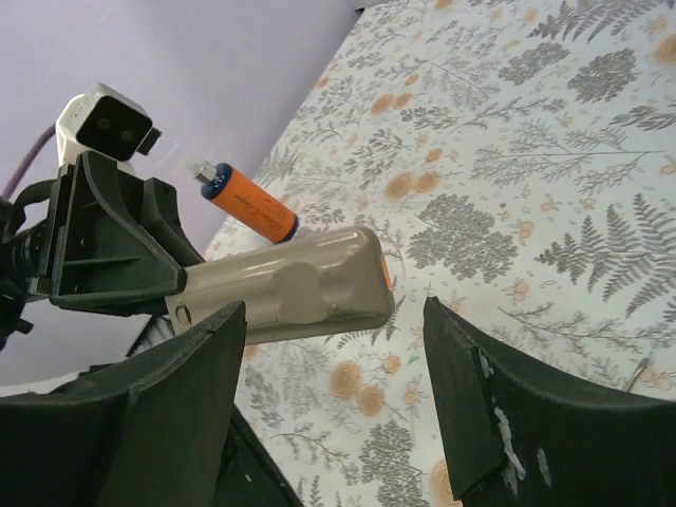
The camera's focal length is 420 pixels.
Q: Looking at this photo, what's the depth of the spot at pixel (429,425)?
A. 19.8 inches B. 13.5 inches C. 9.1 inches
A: B. 13.5 inches
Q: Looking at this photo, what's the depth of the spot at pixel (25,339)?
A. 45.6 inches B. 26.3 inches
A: B. 26.3 inches
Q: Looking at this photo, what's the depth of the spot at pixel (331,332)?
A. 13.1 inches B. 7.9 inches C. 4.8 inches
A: B. 7.9 inches
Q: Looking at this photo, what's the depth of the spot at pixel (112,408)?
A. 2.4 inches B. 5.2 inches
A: A. 2.4 inches
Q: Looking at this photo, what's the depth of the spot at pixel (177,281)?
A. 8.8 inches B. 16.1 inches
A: A. 8.8 inches
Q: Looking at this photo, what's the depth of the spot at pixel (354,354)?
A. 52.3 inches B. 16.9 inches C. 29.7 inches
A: B. 16.9 inches
